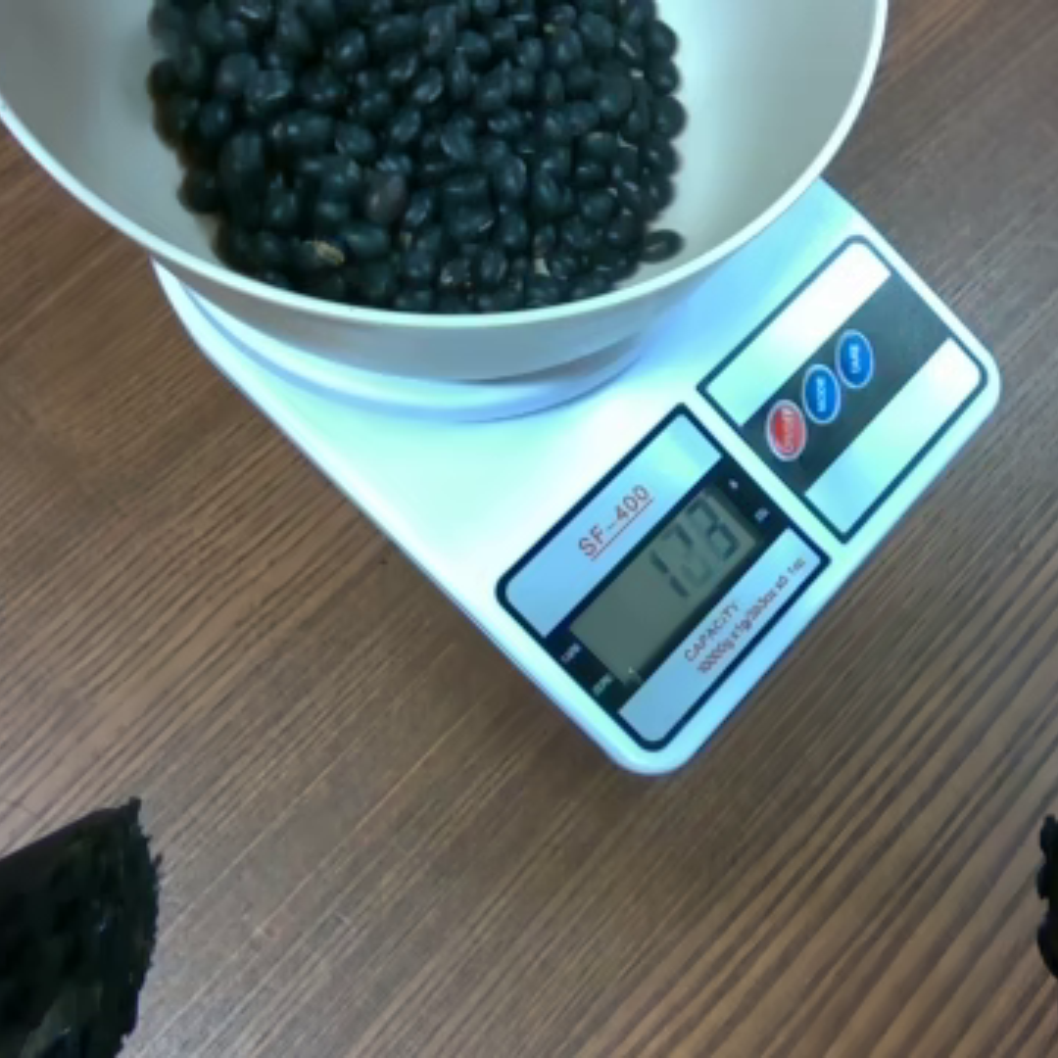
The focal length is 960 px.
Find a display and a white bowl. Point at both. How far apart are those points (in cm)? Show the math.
Display: at (665, 586), depth ≈ 23.4 cm
White bowl: at (777, 57), depth ≈ 21.4 cm
Difference across the image ≈ 12.3 cm
Depth difference = 23.4 − 21.4 = 2.0 cm
Straight-line distance = √(difference across the image² + depth difference²) = √(12.3² + 2.0²) = 12.5 cm
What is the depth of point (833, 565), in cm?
24.6
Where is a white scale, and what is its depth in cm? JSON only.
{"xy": [639, 501], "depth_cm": 23.6}
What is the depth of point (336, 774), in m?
0.231
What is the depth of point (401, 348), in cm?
15.8
